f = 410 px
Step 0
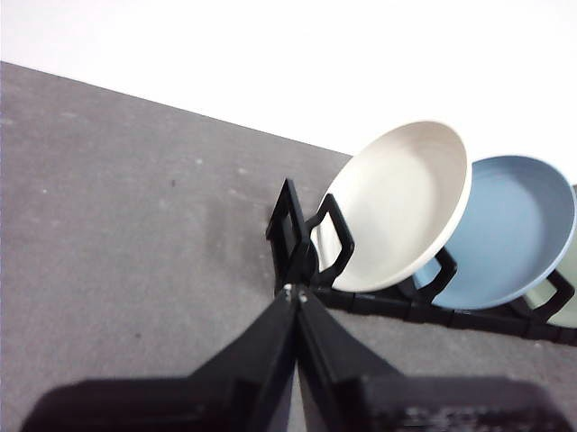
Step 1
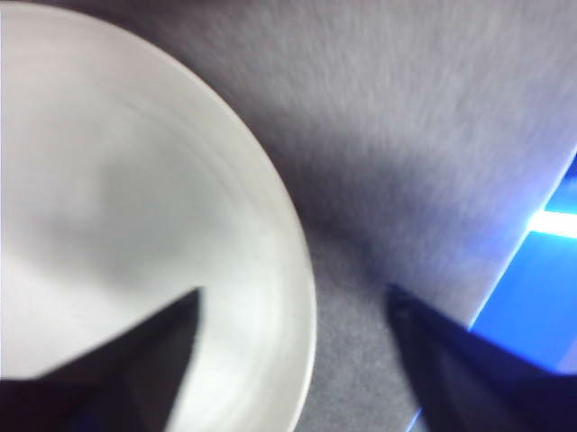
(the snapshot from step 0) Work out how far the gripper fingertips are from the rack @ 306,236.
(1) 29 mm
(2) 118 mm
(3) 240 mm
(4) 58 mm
3
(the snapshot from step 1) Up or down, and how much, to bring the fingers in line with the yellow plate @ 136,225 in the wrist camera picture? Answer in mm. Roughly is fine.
16 mm up
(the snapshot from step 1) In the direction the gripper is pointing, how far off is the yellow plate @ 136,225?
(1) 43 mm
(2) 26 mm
2
